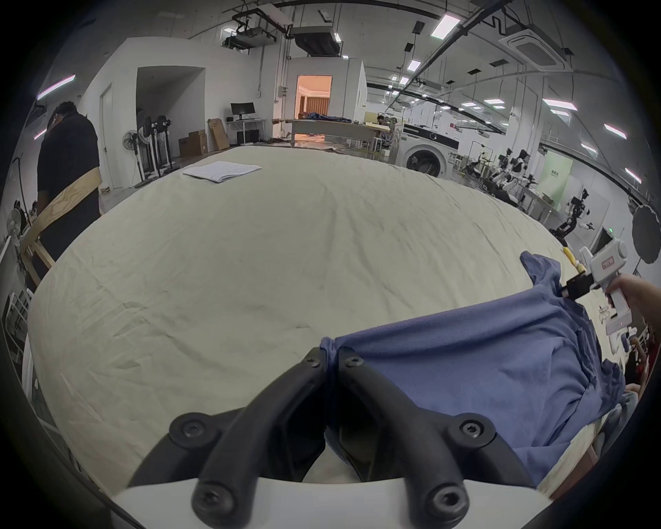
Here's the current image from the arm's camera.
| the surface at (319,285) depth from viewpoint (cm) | 20.5 |
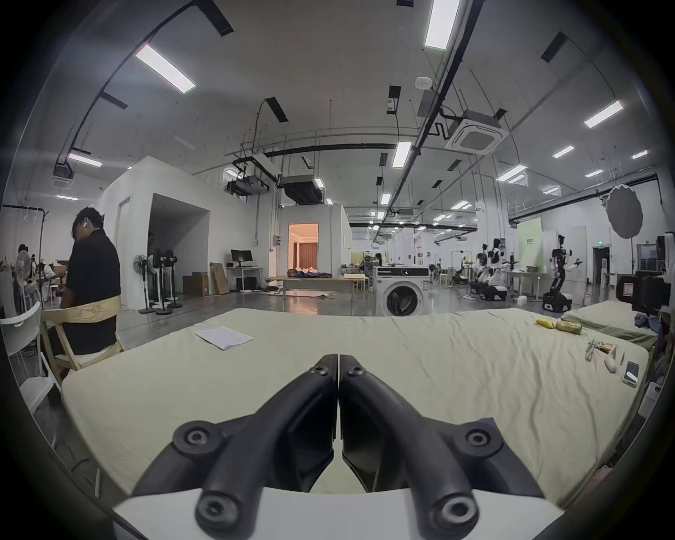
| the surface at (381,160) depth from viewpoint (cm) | 740.3 |
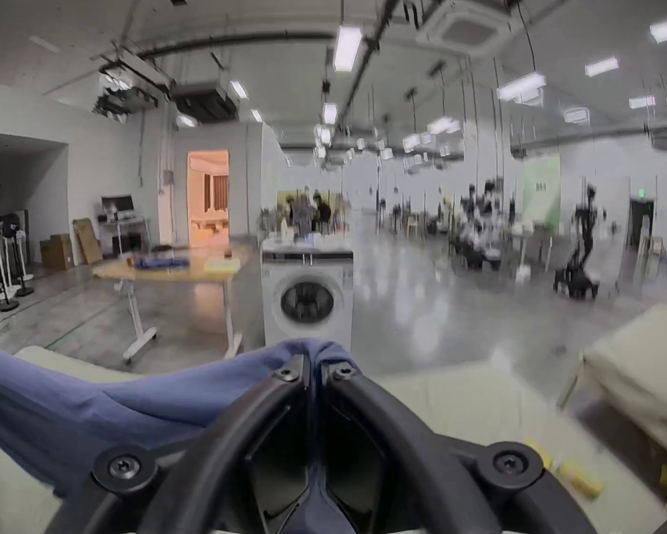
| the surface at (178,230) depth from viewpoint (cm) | 602.7 |
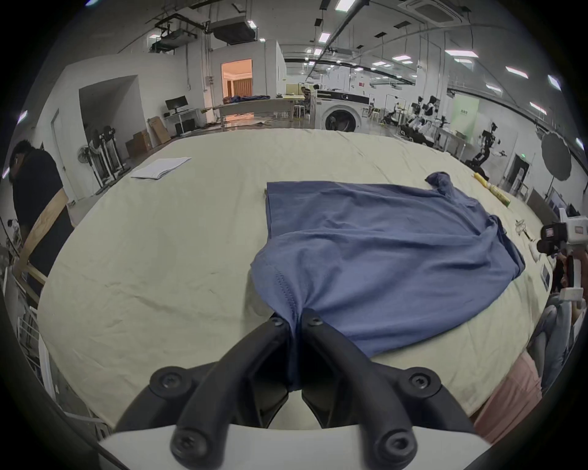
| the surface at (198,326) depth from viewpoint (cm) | 15.1 |
